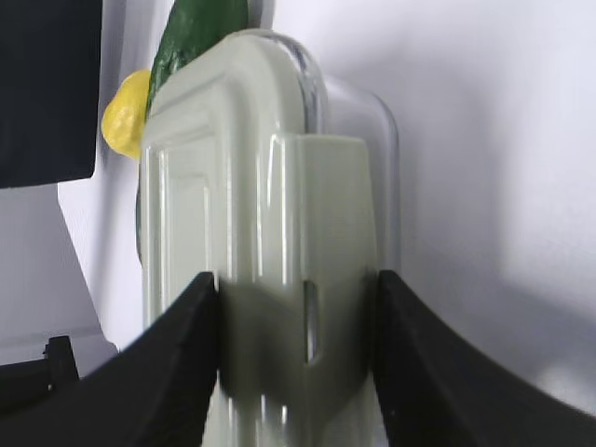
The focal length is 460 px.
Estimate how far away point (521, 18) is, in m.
0.114
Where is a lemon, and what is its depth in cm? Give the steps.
Location: (123, 123)
Edges: (119, 152), (129, 76)
Span in the image = sqrt((129 - 119)**2 + (152 - 76)**2) = 77 px
Actual span ~ 4.9 cm
Distance from the camera = focal length * actual span / span in the image = 460 * 4.9 / 77 = 29.3 cm
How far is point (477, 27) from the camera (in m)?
0.124
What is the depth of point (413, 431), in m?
0.081
